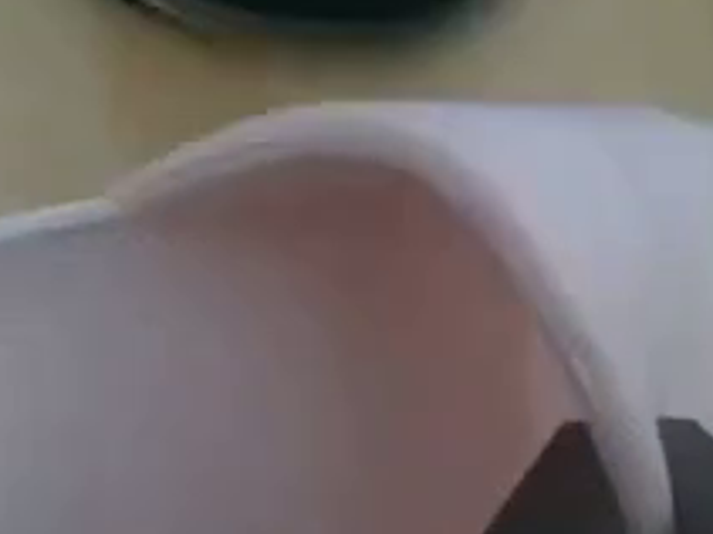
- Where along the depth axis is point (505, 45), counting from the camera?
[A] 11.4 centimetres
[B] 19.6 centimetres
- B
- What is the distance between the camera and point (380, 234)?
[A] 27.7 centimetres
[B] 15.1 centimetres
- B
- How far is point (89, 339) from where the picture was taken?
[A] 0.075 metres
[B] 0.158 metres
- B
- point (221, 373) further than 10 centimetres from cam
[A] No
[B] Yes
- B
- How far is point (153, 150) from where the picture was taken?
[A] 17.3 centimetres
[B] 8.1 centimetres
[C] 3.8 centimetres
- A
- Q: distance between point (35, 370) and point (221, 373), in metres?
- 0.024 metres
